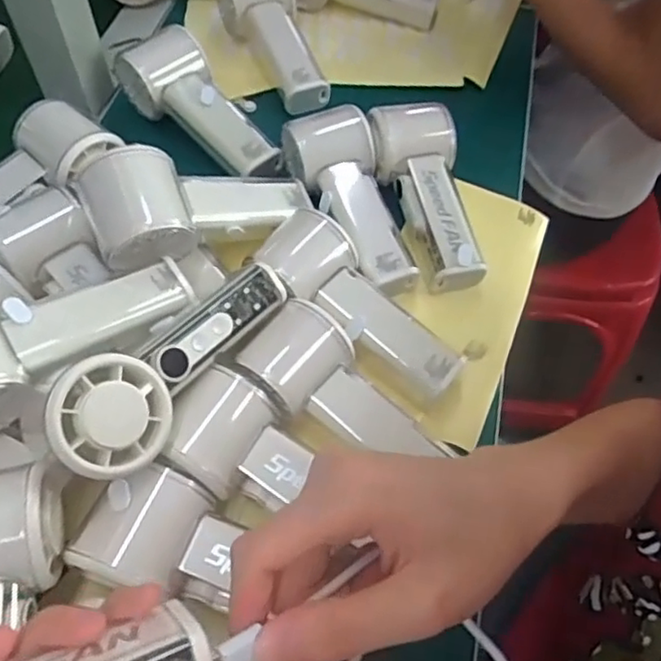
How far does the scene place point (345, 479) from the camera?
0.210 metres

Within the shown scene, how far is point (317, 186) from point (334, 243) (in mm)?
73

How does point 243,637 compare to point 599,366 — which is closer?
point 243,637

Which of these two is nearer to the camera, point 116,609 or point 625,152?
point 116,609

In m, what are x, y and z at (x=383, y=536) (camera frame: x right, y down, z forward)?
(0.018, 0.066, 0.208)

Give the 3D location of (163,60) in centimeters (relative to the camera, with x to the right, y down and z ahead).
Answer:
(-13.2, -21.5, 51.1)

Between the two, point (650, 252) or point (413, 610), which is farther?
point (650, 252)

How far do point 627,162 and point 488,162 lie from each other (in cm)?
18.1

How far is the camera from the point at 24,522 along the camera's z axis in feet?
0.965

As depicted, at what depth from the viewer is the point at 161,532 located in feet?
1.050

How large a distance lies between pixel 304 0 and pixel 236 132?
21.2 cm

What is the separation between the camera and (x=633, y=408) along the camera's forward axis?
0.380 meters

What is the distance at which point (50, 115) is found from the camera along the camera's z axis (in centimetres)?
46.3

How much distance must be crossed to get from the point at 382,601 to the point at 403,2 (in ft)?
1.850

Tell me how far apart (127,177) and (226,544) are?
213 mm

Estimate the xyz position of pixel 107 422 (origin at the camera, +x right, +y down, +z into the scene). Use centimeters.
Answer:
(-10.3, 4.2, 30.2)

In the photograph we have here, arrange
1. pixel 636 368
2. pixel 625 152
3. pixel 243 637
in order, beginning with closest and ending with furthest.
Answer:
pixel 243 637
pixel 625 152
pixel 636 368

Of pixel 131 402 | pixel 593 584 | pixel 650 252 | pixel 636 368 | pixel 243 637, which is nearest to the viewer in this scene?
pixel 243 637

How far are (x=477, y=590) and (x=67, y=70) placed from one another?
46.4 cm

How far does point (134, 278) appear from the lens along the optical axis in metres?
0.380

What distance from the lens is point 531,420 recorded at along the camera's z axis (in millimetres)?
1061

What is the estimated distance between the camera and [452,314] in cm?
45.9

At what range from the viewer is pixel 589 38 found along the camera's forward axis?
1.864ft
